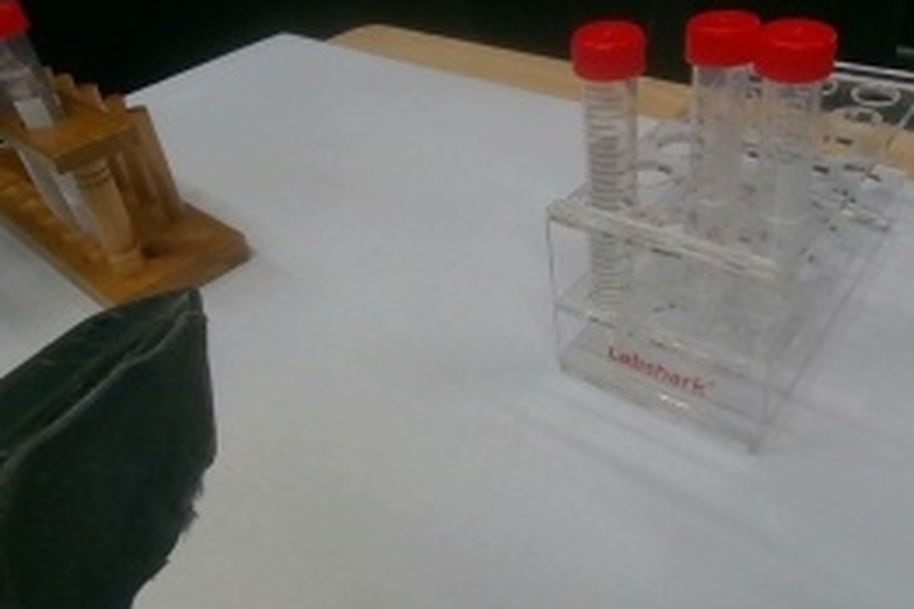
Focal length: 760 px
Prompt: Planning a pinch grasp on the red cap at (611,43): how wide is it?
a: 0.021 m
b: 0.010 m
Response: a: 0.021 m

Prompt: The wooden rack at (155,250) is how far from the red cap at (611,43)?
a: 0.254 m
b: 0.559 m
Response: a: 0.254 m

